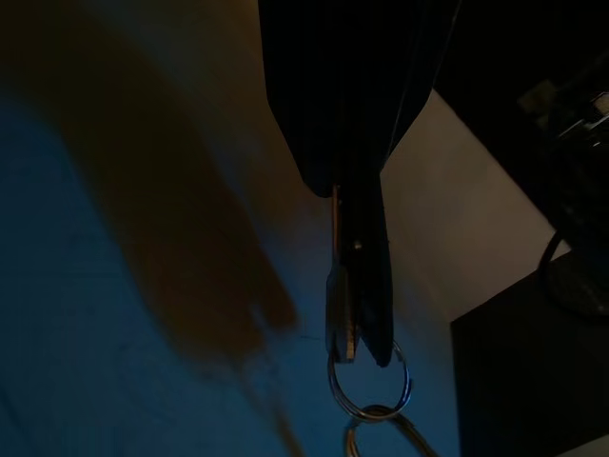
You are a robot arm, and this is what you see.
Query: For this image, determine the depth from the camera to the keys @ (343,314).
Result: 7.3 centimetres
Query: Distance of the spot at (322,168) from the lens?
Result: 8.0 centimetres
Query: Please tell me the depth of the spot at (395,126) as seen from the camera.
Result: 6.9 centimetres
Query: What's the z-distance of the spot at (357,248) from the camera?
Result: 7.1 centimetres
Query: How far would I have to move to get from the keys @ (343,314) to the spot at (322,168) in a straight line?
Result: 3.0 centimetres
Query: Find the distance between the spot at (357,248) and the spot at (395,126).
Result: 2.4 centimetres
